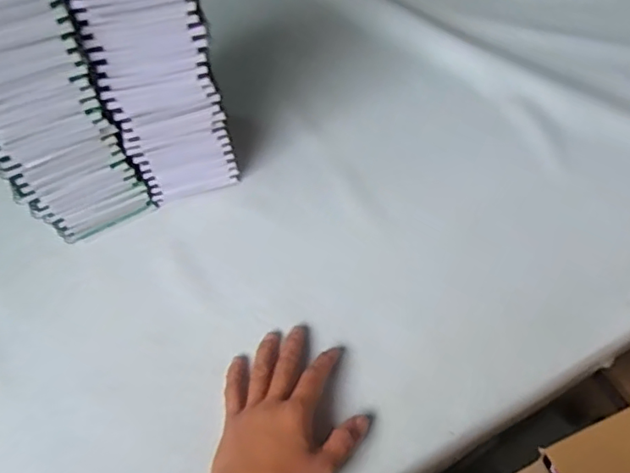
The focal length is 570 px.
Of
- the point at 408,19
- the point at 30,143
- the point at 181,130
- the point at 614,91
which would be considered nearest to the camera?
the point at 30,143

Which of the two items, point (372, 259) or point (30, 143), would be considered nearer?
point (30, 143)

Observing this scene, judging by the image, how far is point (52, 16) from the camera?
415 millimetres

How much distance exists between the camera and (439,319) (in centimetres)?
53.0

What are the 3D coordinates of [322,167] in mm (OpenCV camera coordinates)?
(9, -76, 633)

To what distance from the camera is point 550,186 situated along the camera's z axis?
60.2 cm

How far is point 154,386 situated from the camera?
0.486 metres

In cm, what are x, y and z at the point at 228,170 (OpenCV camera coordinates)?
(-9.1, -6.9, 60.8)

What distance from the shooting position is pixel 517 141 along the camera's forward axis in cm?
64.4

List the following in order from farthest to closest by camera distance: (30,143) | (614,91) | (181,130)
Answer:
(614,91), (181,130), (30,143)

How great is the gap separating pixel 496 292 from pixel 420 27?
0.432 meters

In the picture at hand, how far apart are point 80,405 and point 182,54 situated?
30.5 centimetres

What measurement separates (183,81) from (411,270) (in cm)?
27.5

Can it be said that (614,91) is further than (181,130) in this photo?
Yes

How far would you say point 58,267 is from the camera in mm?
563

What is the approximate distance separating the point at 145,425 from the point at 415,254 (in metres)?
0.294

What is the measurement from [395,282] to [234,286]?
0.154 m

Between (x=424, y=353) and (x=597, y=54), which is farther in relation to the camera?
(x=597, y=54)

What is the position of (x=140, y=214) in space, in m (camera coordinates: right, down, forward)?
(-0.178, -0.022, 0.592)

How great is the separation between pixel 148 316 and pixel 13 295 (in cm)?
13.7

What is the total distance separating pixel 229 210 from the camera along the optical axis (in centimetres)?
59.6

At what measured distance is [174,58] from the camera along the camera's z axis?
480 mm

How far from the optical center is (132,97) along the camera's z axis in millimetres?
497
